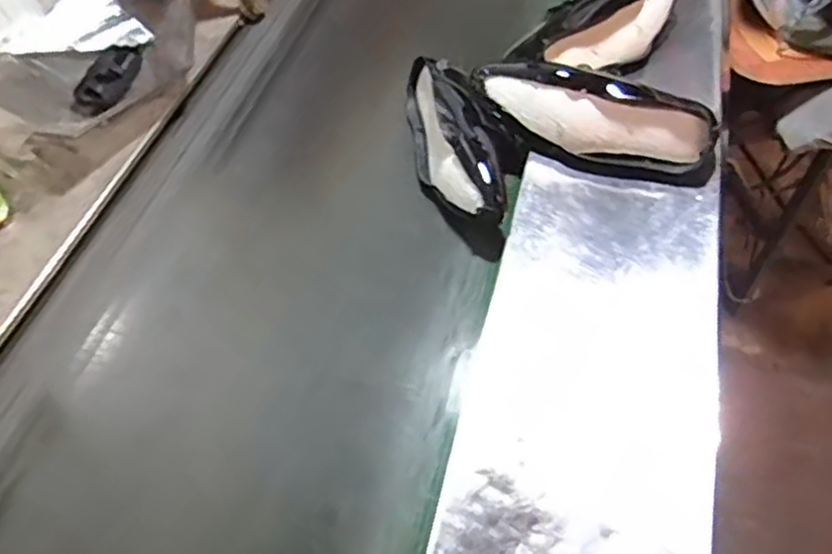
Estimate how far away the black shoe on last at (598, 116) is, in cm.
86.6
